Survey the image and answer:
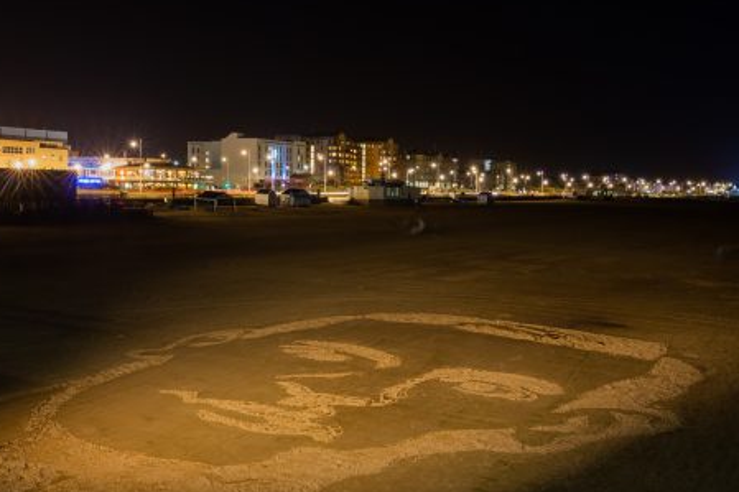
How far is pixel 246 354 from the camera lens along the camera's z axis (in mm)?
10820

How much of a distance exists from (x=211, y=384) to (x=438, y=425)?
306cm

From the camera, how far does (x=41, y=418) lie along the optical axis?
7.82 metres

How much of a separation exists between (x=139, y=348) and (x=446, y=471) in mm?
6364

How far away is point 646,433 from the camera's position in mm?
7423

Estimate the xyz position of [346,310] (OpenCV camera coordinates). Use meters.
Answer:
(-0.44, 1.26, 14.68)

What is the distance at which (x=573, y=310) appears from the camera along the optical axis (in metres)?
15.2

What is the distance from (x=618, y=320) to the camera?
1414cm

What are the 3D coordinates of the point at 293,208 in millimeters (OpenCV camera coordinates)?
(-6328, -3188, 63579)

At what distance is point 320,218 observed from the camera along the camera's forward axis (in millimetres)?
50045

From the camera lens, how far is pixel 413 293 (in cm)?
1698

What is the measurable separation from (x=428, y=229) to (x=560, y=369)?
30.5 metres

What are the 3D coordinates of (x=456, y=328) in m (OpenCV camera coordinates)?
(1.53, 1.44, 12.92)

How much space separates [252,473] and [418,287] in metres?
12.0

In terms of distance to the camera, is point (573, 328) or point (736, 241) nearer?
point (573, 328)

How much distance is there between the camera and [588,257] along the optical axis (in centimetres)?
2685

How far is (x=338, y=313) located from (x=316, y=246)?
49.1 ft

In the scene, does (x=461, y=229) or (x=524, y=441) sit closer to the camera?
(x=524, y=441)

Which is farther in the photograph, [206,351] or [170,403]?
[206,351]

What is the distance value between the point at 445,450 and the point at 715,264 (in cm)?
2130

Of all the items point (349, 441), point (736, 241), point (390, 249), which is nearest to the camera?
point (349, 441)

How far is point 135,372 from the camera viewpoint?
9.77 m

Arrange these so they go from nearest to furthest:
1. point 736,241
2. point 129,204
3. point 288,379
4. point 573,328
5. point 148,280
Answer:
point 288,379 → point 573,328 → point 148,280 → point 736,241 → point 129,204
